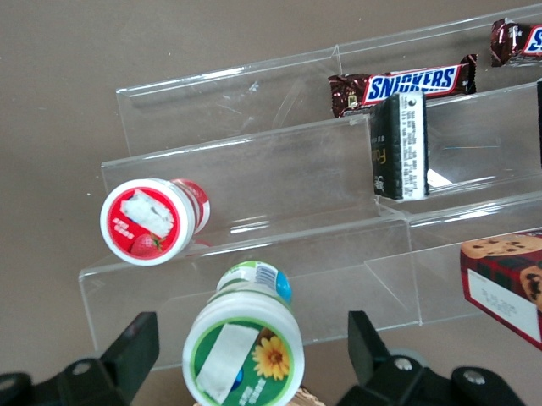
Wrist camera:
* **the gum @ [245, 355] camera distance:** 5.6 in
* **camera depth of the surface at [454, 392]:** 3.6 in
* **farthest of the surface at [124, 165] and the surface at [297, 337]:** The surface at [124, 165]
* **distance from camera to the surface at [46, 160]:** 14.4 in
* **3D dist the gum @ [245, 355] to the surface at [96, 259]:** 11.9 in
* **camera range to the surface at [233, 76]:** 14.1 in
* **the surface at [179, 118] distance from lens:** 14.3 in
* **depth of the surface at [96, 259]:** 14.8 in
